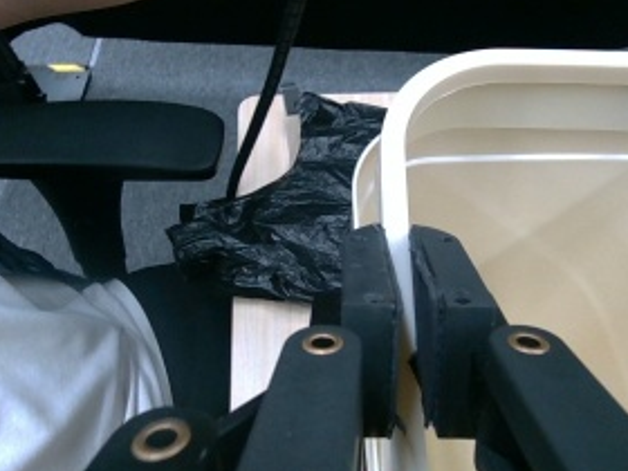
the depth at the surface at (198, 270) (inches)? 19 in
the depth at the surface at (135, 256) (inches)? 47 in
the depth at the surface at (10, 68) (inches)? 50 in
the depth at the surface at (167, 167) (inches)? 19 in
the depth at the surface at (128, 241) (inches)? 48 in
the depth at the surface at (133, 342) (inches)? 18 in
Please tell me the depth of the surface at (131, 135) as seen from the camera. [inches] 19 in
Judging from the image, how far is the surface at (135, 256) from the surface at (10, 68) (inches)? 23 in
